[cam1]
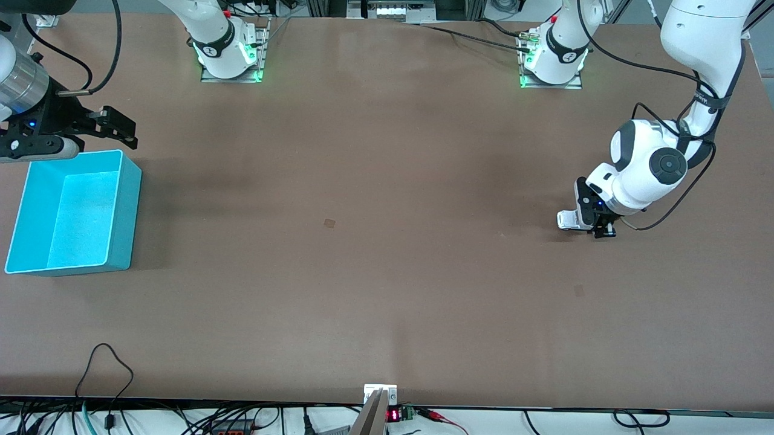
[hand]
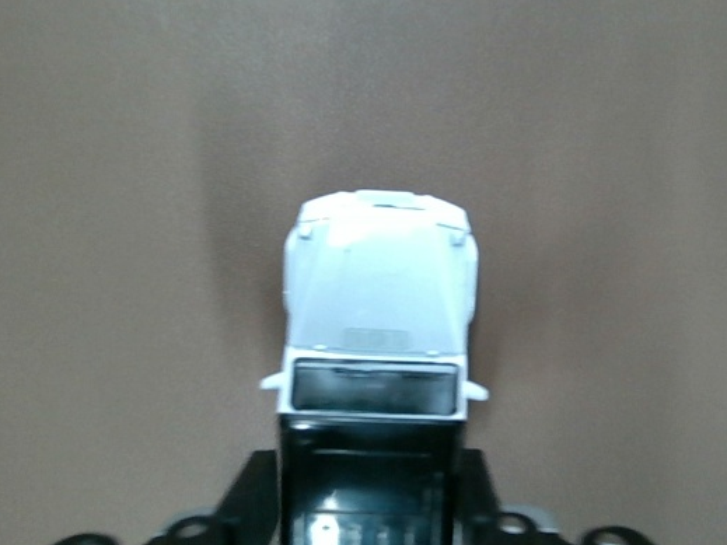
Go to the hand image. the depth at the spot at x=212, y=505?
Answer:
0.182 meters
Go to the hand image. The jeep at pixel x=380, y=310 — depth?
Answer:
0.133 meters
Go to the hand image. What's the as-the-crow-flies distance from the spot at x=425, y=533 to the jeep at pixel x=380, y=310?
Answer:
0.054 meters
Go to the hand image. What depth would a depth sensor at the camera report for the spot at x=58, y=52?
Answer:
0.162 meters
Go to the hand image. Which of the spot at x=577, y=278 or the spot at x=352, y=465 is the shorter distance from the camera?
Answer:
the spot at x=352, y=465
